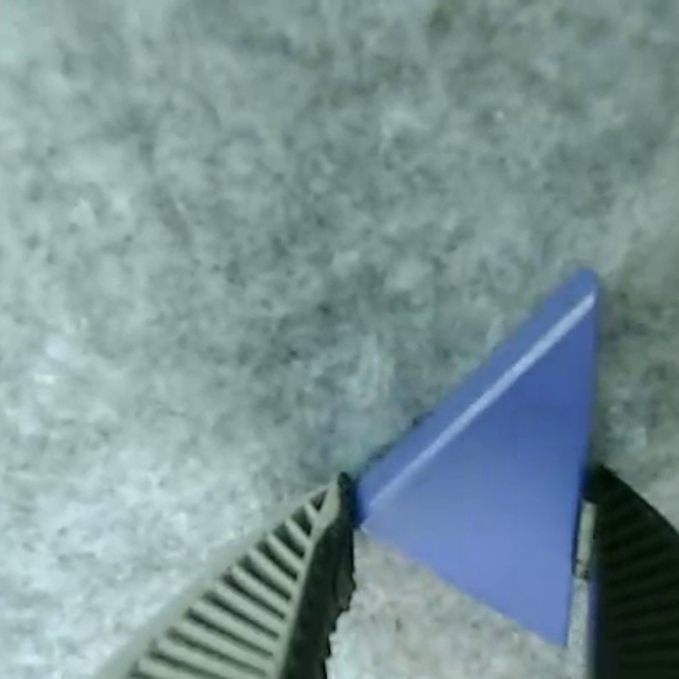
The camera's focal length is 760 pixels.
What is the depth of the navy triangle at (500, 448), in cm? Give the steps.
Actual span: about 2.7 cm
Opposite edges: (401, 437), (587, 459)
Apparent span = sqrt((587 - 401)^2 + (459 - 437)^2) = 187 px
Distance from the camera = focal length * actual span / apparent span = 760 * 2.7 / 187 = 11.0 cm
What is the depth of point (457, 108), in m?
0.089
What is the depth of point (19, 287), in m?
0.096
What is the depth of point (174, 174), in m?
0.090
